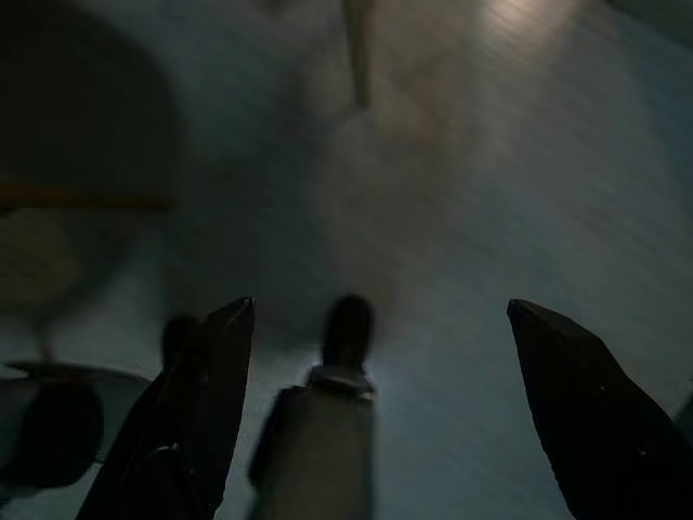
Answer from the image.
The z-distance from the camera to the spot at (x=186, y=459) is 2.7 inches.
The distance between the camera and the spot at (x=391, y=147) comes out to 25.0 inches.
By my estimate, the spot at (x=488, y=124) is 24.7 inches from the camera.
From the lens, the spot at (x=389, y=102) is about 25.0 inches away.
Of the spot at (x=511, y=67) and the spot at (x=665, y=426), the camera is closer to the spot at (x=665, y=426).
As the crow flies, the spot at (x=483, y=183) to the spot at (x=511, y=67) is 6.8 inches.
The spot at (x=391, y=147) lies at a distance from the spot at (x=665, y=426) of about 23.4 inches.
